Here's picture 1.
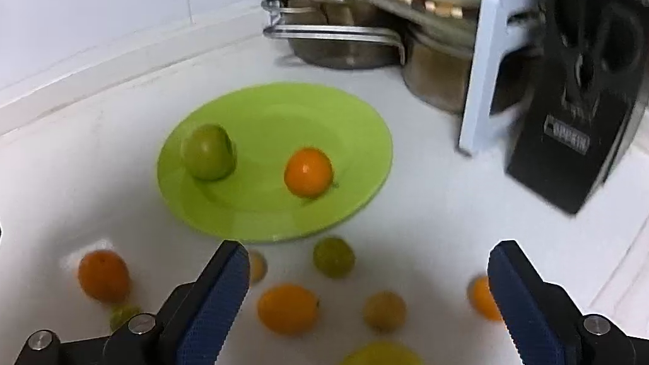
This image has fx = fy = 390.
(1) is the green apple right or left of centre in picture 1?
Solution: left
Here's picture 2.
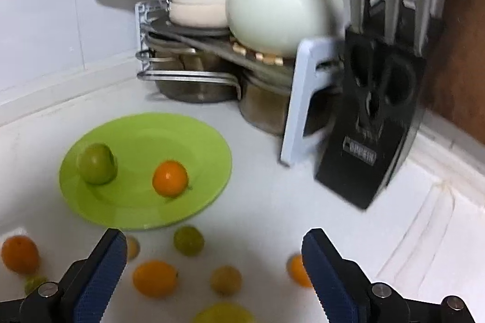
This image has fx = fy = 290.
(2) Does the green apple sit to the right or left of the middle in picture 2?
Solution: left
